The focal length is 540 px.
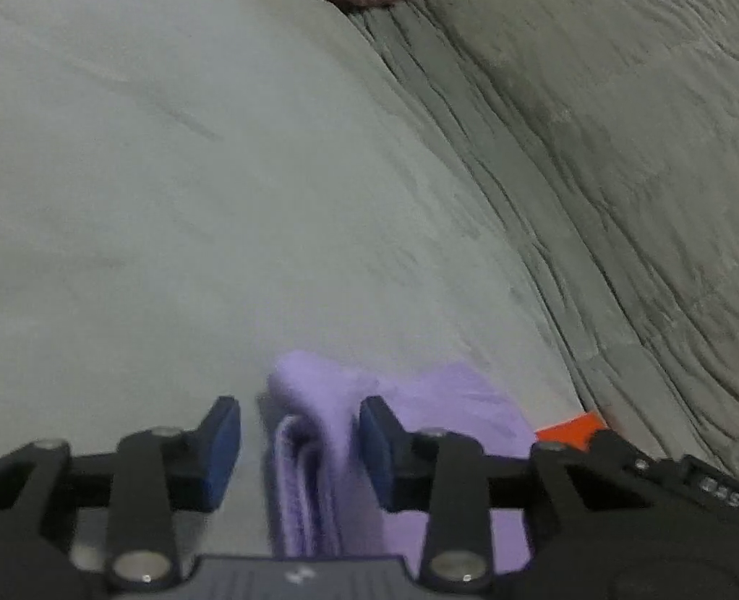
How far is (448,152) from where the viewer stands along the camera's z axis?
1.907 feet

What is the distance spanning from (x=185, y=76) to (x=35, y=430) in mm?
222

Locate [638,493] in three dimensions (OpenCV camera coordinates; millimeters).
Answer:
(44, 31, 76)

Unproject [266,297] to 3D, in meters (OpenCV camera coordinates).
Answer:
(-0.041, -0.001, 0.214)

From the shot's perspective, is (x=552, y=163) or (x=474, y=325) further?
(x=552, y=163)

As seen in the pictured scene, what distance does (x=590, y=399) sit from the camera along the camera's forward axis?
0.45 metres

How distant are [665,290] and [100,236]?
0.51 m

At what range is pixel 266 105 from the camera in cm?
32.7

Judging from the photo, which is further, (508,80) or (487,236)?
(508,80)

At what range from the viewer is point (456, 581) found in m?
0.06

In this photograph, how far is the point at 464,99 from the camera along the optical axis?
67.5 centimetres

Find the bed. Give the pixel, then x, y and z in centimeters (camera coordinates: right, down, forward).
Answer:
(15, 132), at (-12.0, -5.7, 15.1)

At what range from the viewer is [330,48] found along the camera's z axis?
0.54 metres

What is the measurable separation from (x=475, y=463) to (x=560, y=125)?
60.1 centimetres

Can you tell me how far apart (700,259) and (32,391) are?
21.98 inches

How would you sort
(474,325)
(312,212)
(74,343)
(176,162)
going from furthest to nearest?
(474,325) → (312,212) → (176,162) → (74,343)

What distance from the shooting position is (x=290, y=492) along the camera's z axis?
0.14 metres

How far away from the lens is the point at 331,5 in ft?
2.44
